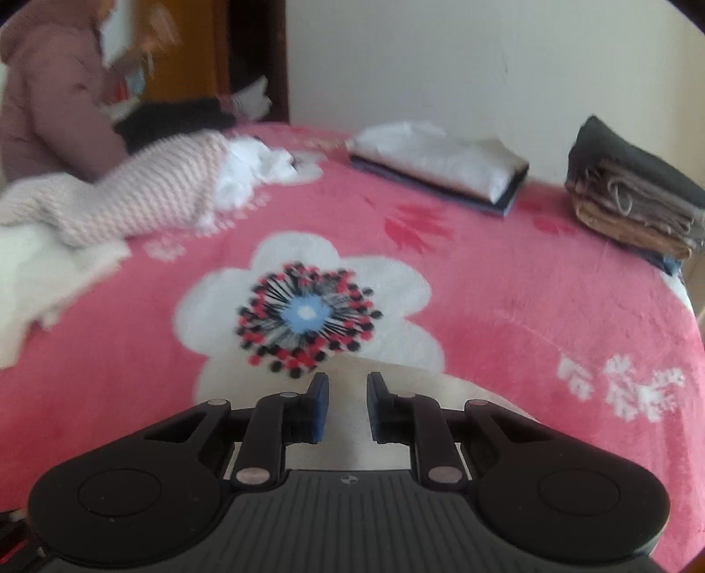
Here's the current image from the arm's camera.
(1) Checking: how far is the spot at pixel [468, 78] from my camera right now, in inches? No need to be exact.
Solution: 43 inches
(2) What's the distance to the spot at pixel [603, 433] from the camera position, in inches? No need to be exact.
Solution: 7 inches
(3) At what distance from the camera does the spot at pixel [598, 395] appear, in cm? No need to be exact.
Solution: 21 centimeters
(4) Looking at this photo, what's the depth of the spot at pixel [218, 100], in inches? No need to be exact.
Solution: 36 inches
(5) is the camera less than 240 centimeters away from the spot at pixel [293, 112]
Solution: yep
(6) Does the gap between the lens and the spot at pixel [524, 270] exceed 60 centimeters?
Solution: nope
